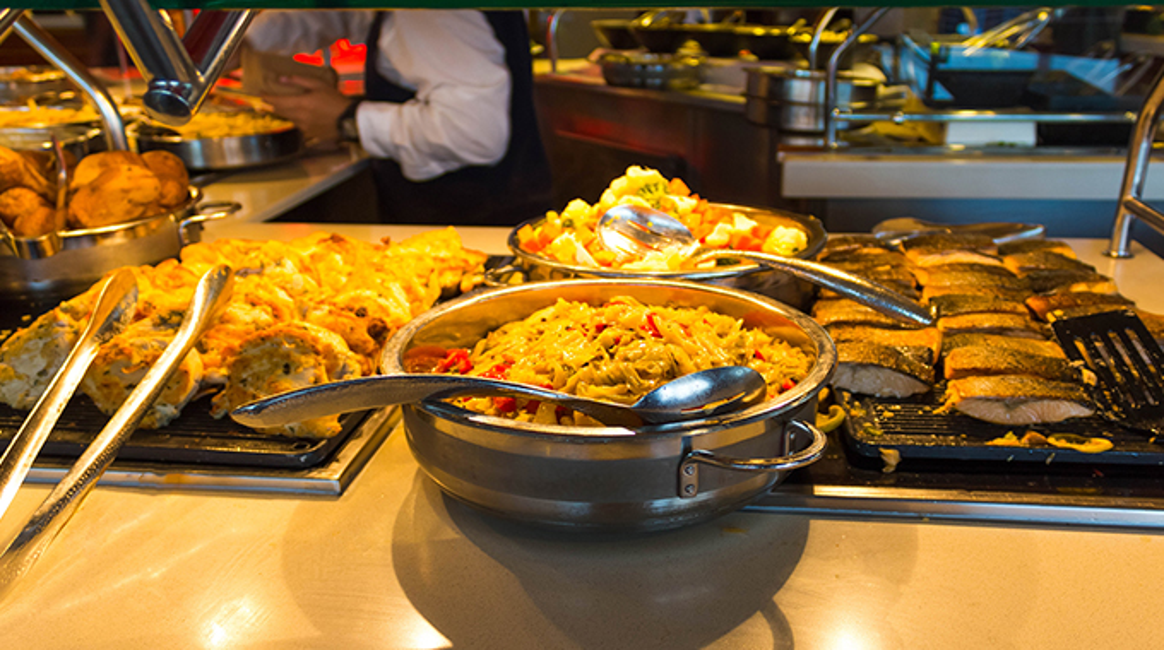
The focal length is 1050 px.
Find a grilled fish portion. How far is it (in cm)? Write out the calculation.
Location: (1017, 399)
Edge pixels: (945, 395), (1092, 406)
Span in the image = √((1092 - 945)² + (406 - 395)²) = 147 px
True span ≈ 11.4 cm
Depth = focal length · true span / span in the image = 1050 · 11.4 / 147 = 81.4 cm
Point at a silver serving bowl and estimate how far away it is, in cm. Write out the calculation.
Location: (610, 454)
Edge pixels: (404, 423), (822, 437)
Span in the image = √((822 - 404)² + (437 - 423)²) = 418 px
True span ≈ 26.3 cm
Depth = focal length · true span / span in the image = 1050 · 26.3 / 418 = 66.1 cm
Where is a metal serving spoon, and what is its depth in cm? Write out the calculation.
Location: (442, 387)
Edge pixels: (231, 413), (766, 392)
Span in the image = √((766 - 231)² + (413 - 392)²) = 535 px
True span ≈ 33.2 cm
Depth = focal length · true span / span in the image = 1050 · 33.2 / 535 = 65.2 cm
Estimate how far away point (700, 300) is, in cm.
87.3
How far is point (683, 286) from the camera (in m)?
0.873
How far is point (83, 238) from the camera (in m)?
1.111
